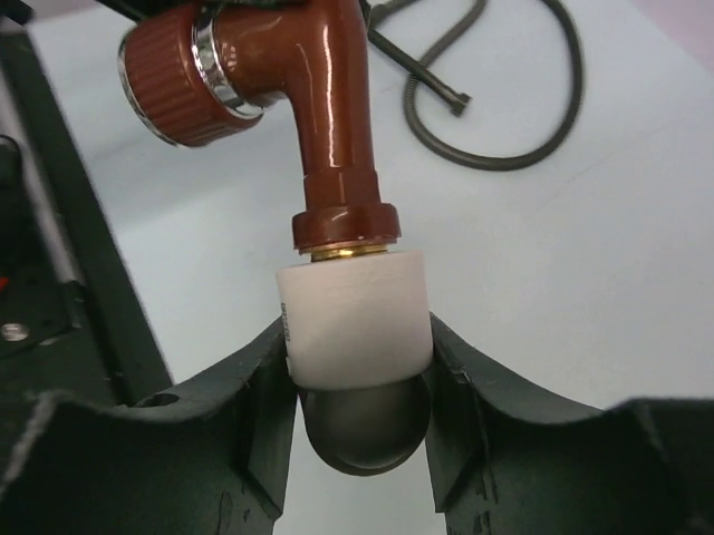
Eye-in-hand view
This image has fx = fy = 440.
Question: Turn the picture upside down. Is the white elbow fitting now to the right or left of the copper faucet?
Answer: left

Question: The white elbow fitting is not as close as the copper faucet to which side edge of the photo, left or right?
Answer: left

